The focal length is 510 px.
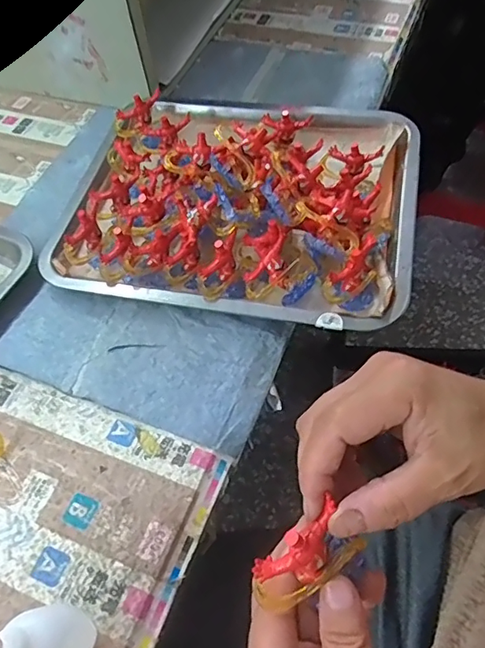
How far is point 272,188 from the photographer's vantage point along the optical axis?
15.89 inches

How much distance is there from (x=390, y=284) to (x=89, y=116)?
0.404m

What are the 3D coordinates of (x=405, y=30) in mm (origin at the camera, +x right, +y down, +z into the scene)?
(205, -370, 641)

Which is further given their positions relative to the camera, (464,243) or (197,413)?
(464,243)

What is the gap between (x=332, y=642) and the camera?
0.749 feet

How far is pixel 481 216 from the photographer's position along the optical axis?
1254mm

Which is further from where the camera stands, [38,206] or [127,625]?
[38,206]

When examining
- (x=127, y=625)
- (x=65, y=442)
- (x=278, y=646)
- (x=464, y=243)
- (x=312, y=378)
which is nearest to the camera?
(x=278, y=646)

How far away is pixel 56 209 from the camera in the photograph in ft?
1.613

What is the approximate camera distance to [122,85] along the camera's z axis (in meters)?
0.557

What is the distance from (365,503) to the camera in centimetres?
22.7

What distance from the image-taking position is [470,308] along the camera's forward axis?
122.6cm

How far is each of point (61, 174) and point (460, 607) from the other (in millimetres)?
524

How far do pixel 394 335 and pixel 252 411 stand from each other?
0.909 meters

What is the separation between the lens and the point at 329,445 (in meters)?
0.231

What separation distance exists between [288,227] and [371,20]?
1.358 feet

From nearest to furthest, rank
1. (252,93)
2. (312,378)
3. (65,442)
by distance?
1. (65,442)
2. (252,93)
3. (312,378)

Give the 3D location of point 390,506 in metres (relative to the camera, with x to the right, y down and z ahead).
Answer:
(0.066, 0.081, 0.225)

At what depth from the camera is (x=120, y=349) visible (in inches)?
16.03

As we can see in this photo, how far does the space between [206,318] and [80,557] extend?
0.194 m

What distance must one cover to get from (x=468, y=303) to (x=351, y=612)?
113.2cm

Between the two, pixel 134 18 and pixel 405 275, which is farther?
pixel 134 18

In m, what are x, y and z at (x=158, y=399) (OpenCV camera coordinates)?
(-0.063, 0.056, 0.381)
